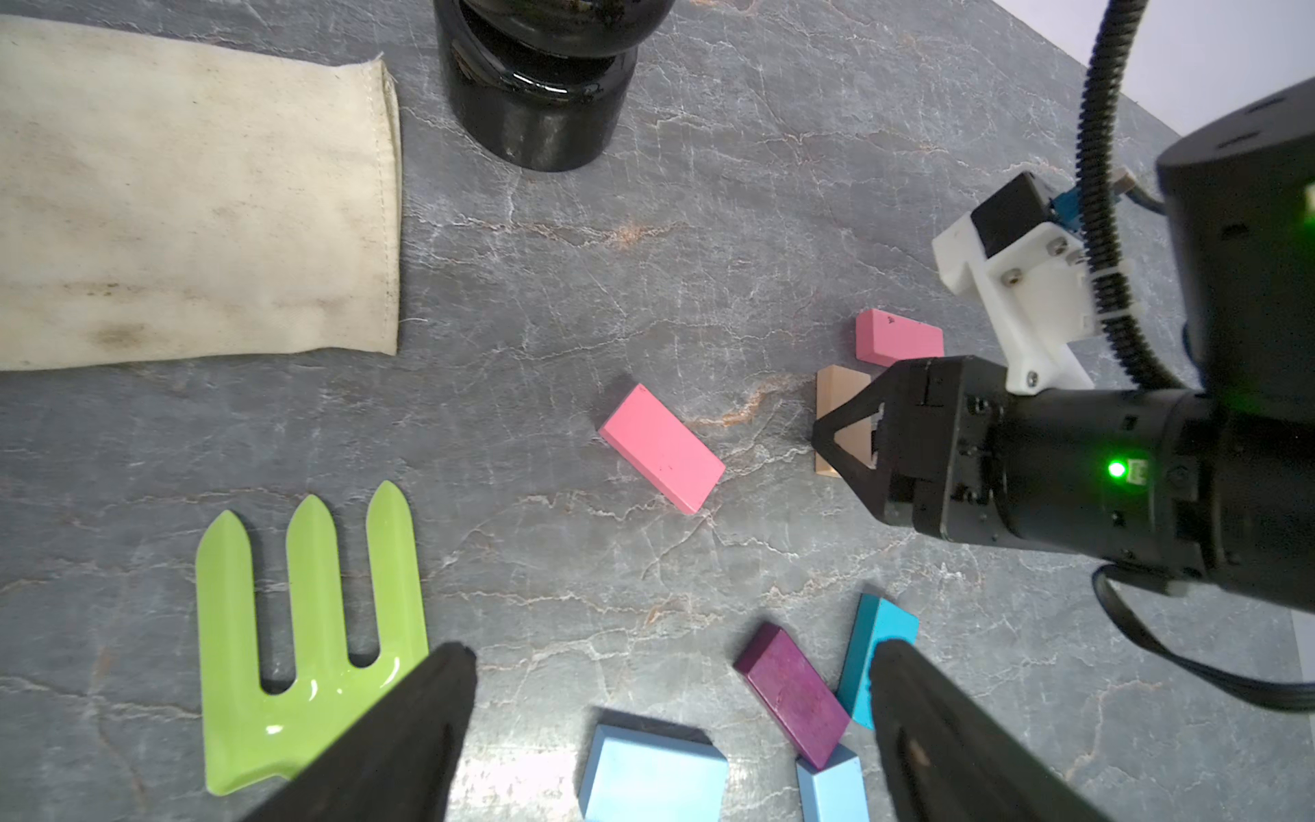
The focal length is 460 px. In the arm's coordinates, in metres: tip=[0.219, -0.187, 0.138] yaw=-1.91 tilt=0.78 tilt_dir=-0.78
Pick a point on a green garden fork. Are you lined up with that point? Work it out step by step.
Green garden fork: at (267, 734)
Where the gripper would land if lowered straight down: (554, 586)
Gap right in the picture ≈ -0.099 m
Gap up in the picture ≈ -0.041 m
Picture right, in the arm's axes = (cos(yaw), sin(yaw)) = (cos(-1.91), sin(-1.91)) = (-0.333, -0.943)
Picture up, in the arm's axes = (-sin(yaw), cos(yaw)) = (0.943, -0.333)
Move = gap right × picture right + gap up × picture up = -0.099 × (-0.333, -0.943) + (-0.041) × (0.943, -0.333) = (-0.006, 0.107) m
Goal = tip + move = (0.219, -0.187) + (-0.006, 0.107) = (0.213, -0.080) m
Distance to move = √((-0.006)² + 0.107²) = 0.107 m
Lined up (within 0.02 m)? 0.107 ≥ 0.02, so no
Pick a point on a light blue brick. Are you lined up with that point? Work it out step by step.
Light blue brick: at (655, 777)
Where the gripper would land if lowered straight down: (554, 586)
Gap right in the picture ≈ 0.043 m
Gap up in the picture ≈ -0.074 m
Picture right, in the arm's axes = (cos(yaw), sin(yaw)) = (cos(-1.91), sin(-1.91)) = (-0.333, -0.943)
Picture up, in the arm's axes = (-sin(yaw), cos(yaw)) = (0.943, -0.333)
Move = gap right × picture right + gap up × picture up = 0.043 × (-0.333, -0.943) + (-0.074) × (0.943, -0.333) = (-0.084, -0.016) m
Goal = tip + move = (0.219, -0.187) + (-0.084, -0.016) = (0.135, -0.203) m
Distance to move = √((-0.084)² + (-0.016)²) = 0.086 m
Lined up (within 0.02 m)? 0.086 ≥ 0.02, so no
